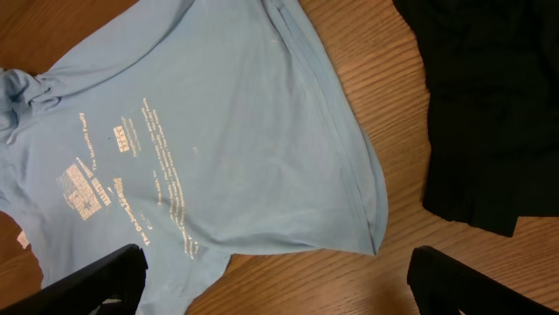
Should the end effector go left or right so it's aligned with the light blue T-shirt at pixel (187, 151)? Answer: Looks like left.
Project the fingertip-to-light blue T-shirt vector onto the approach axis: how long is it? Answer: Close to 12.2 in.
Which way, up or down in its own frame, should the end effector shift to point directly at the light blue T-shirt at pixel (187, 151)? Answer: Shift down.
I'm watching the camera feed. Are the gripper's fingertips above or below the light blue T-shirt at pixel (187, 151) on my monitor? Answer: In the picture, the gripper's fingertips are below the light blue T-shirt at pixel (187, 151).
